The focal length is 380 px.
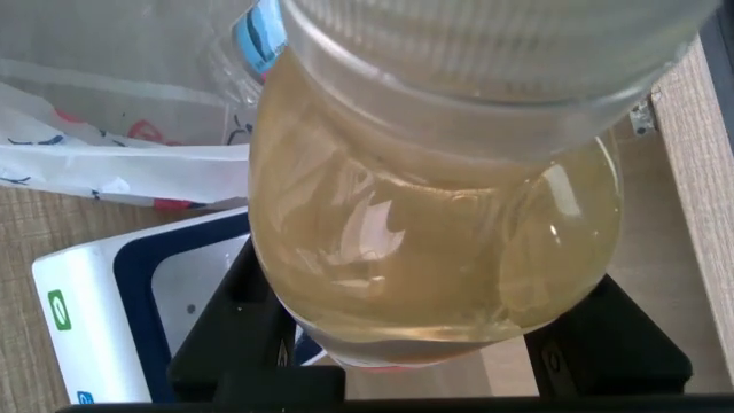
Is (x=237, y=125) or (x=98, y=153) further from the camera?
(x=237, y=125)

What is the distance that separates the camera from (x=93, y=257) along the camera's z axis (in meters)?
0.154

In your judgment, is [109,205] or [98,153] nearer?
[98,153]

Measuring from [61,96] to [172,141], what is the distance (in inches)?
2.35

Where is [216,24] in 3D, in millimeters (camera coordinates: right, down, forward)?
(-111, -134, 279)

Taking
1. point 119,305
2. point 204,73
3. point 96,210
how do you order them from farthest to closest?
point 204,73, point 96,210, point 119,305

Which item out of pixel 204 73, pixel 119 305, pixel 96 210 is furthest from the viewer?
pixel 204 73

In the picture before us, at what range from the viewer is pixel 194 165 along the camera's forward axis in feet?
0.575

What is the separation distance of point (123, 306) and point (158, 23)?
19.2 centimetres

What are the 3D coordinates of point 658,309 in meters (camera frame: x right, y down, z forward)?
(0.281, 0.102, 0.352)

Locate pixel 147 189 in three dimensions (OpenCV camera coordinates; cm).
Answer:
(-9.9, -0.6, 17.0)

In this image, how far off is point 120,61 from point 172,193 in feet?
0.374

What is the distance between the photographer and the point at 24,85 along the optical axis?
0.196m

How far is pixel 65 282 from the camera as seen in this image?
0.518 ft

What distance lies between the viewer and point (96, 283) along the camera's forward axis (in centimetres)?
15.3

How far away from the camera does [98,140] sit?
179mm

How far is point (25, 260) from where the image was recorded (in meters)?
0.180

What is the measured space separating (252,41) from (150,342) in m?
0.177

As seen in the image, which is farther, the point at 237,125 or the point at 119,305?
the point at 237,125

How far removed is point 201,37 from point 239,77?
0.043 m

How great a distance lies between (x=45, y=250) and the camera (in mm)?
186

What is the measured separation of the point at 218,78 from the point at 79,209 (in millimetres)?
127

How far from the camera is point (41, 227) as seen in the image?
0.186m
